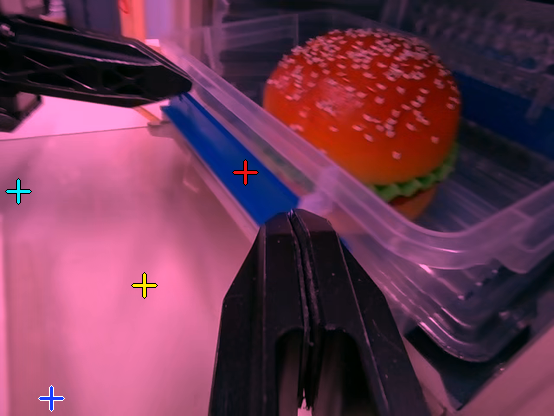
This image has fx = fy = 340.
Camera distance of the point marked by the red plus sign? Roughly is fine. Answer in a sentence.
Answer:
It's roughly 6 inches from the lens.
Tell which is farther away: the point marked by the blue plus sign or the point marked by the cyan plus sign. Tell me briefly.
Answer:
Probably the point marked by the cyan plus sign.
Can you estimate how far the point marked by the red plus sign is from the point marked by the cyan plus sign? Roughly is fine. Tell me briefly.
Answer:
Somewhere around 8 inches.
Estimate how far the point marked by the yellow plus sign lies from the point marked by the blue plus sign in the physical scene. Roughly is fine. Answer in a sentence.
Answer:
That's roughly 3 inches.
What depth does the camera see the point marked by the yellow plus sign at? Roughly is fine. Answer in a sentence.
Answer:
It's about 8 inches away.
